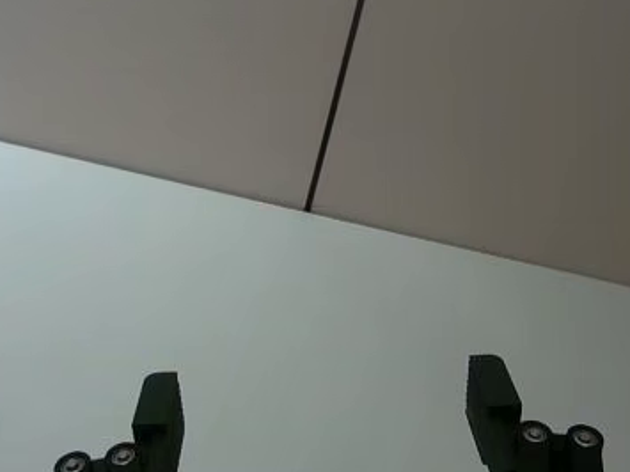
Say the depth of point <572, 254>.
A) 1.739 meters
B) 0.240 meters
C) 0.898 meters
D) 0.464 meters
D
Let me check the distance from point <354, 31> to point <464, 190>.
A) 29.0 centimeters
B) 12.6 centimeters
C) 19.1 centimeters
B
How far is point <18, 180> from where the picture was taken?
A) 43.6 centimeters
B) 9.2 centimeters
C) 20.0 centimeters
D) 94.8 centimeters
A
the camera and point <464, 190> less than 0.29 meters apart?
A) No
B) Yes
A
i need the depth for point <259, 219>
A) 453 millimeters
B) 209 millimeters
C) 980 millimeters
A
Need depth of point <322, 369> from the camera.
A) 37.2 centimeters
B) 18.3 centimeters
A
